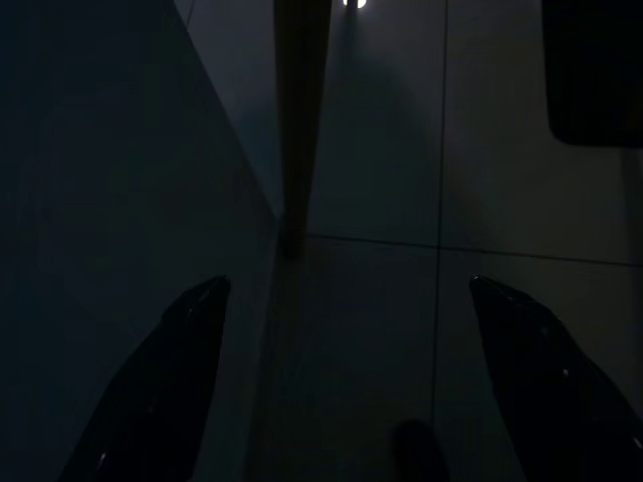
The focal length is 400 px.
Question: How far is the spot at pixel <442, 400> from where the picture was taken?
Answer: approximately 641 millimeters

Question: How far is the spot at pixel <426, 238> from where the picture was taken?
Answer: approximately 724 millimeters

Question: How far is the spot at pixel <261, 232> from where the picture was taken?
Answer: approximately 602 millimeters

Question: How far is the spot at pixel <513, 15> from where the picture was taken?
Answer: approximately 862 millimeters

